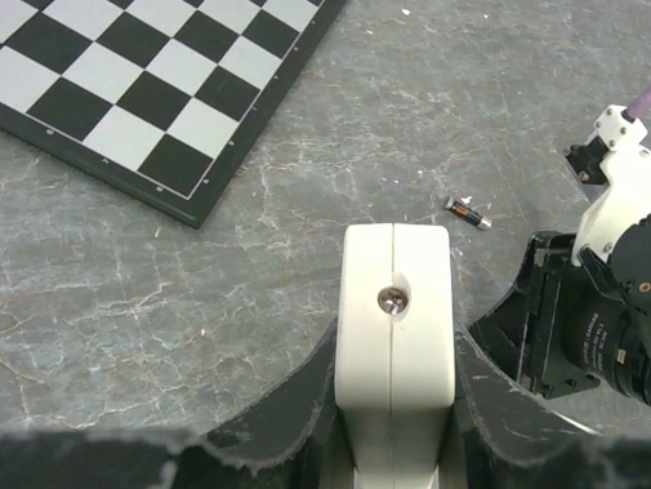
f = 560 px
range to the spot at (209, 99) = 40.5 centimetres.
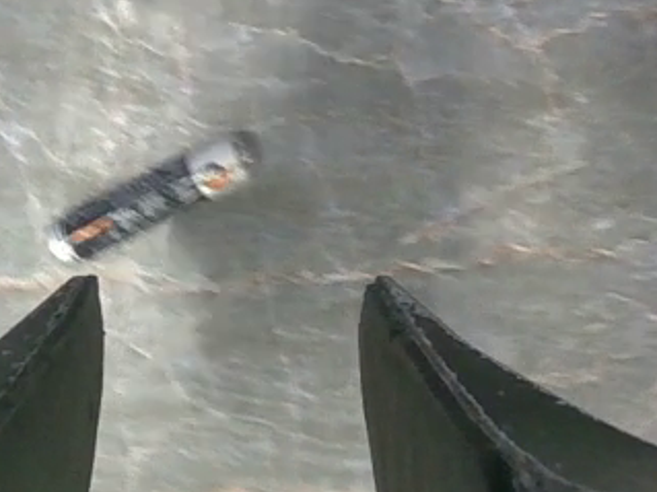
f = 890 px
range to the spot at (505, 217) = 17.3 centimetres.
